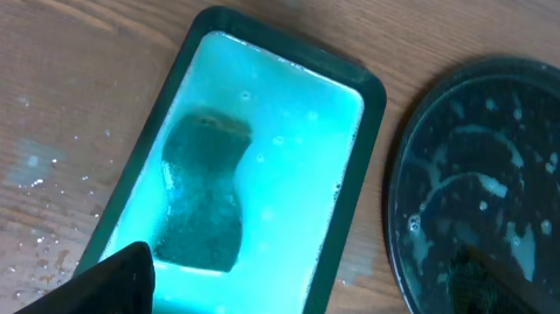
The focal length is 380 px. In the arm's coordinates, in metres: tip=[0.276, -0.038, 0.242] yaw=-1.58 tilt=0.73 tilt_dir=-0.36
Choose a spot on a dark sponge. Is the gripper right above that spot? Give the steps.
Dark sponge: at (206, 194)
Where the gripper would land: (217, 230)
Error right in the picture: about -0.010 m
Error up in the picture: about 0.029 m
Picture right, in the arm's axes = (cos(yaw), sin(yaw)) = (cos(-1.58), sin(-1.58)) = (-0.009, -1.000)
Picture up, in the arm's axes = (-sin(yaw), cos(yaw)) = (1.000, -0.009)
Move = error right * picture right + error up * picture up = -0.010 * (-0.009, -1.000) + 0.029 * (1.000, -0.009) = (0.029, 0.010) m
Goal = tip + move = (0.276, -0.038) + (0.029, 0.010) = (0.305, -0.028) m
Length of the move = sqrt(0.029^2 + 0.010^2) = 0.031 m
Lined up (within 0.02 m)? 0.031 >= 0.02, so no
